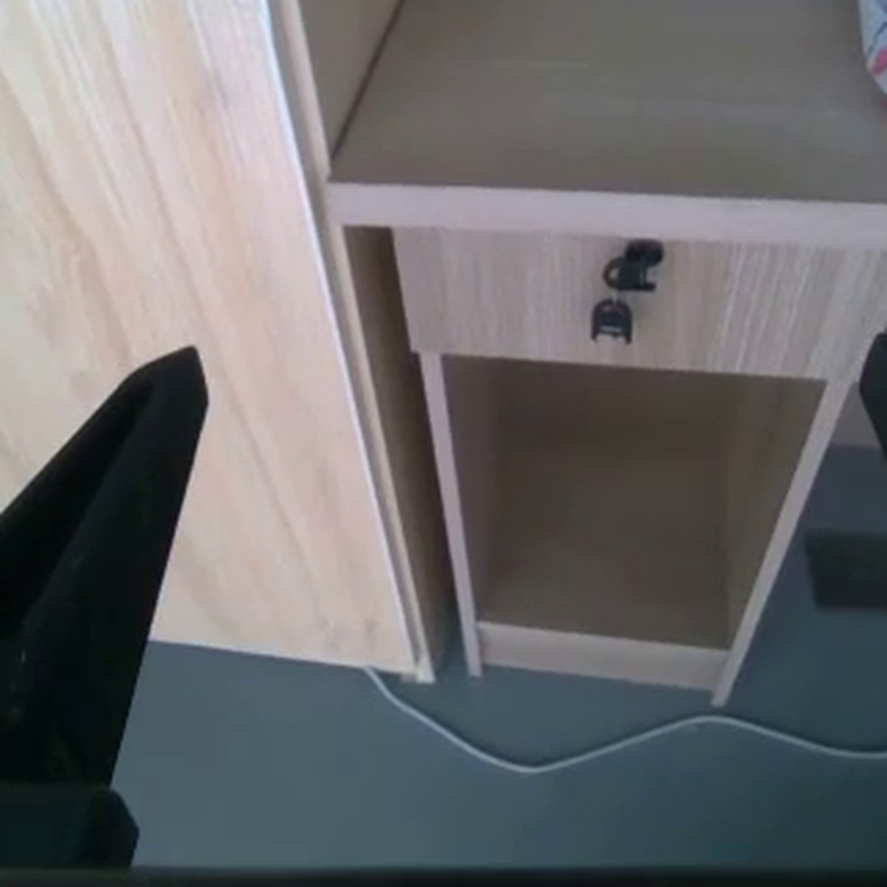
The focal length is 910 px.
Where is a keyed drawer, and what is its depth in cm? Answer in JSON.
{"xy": [765, 310], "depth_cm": 52.9}
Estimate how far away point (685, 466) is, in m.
1.014
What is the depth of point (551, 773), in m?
0.937
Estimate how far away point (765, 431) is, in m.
0.779
